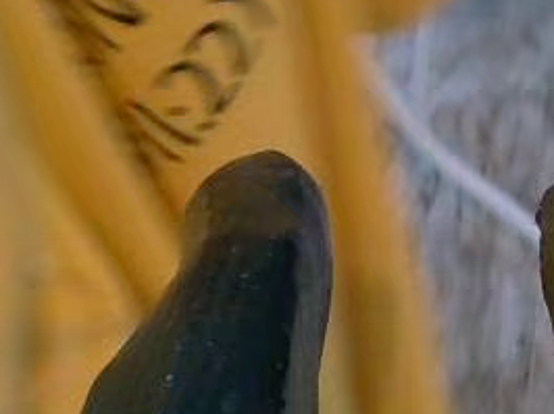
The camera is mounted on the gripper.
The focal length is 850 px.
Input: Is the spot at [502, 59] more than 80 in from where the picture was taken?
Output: nope
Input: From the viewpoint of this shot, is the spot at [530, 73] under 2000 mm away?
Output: yep
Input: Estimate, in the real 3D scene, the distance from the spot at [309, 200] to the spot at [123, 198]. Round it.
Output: approximately 13 cm
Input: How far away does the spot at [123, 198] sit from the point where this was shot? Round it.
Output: approximately 21 cm
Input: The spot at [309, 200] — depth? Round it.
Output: approximately 9 cm
